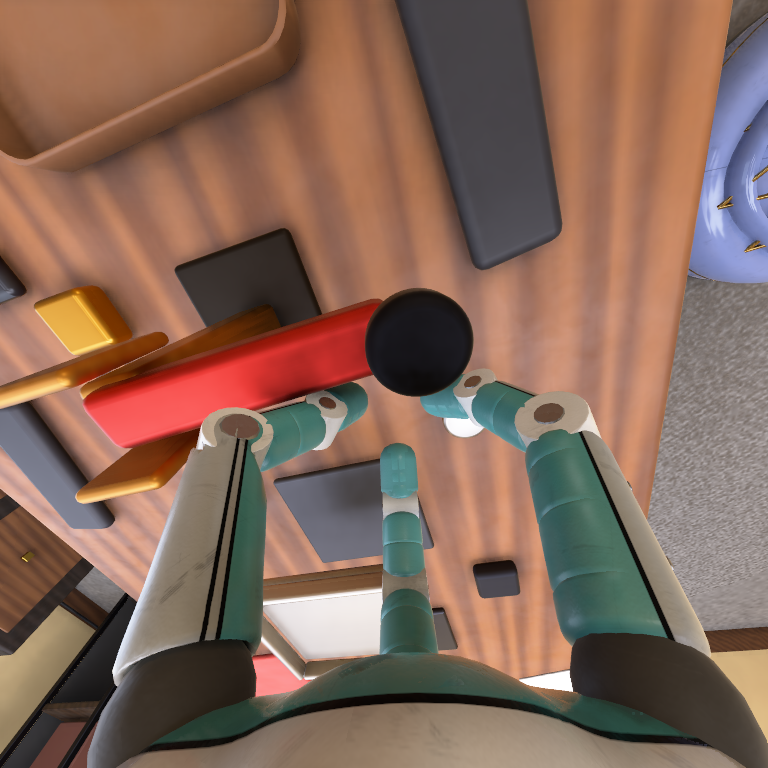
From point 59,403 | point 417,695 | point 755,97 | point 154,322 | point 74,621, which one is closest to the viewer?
point 417,695

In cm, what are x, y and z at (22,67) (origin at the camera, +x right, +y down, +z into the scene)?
(-20.1, -17.6, 15.9)

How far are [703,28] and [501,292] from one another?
0.148 metres

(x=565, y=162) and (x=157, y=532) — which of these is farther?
(x=157, y=532)

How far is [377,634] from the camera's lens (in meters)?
0.229

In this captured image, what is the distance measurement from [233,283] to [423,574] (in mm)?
208

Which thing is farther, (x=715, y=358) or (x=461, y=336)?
(x=715, y=358)

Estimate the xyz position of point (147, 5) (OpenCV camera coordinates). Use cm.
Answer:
(-12.1, -19.3, 14.6)

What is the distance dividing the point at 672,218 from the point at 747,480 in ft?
5.914

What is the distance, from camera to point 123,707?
3.5 centimetres

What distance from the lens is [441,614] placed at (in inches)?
15.29

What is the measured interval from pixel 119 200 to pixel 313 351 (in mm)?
211

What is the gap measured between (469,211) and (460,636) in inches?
21.69

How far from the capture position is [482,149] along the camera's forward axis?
0.504 ft

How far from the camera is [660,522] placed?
4.468 feet

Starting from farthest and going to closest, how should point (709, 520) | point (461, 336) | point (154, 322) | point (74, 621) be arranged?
point (74, 621)
point (709, 520)
point (154, 322)
point (461, 336)

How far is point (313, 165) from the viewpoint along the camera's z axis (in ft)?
0.575

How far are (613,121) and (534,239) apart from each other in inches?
2.81

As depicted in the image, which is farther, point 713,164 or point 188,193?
point 713,164

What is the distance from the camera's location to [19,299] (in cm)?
22.3

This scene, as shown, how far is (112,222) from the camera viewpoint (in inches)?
7.68

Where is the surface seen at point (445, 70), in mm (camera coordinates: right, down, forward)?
(30, -154, 141)

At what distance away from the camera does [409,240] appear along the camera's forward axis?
0.628ft
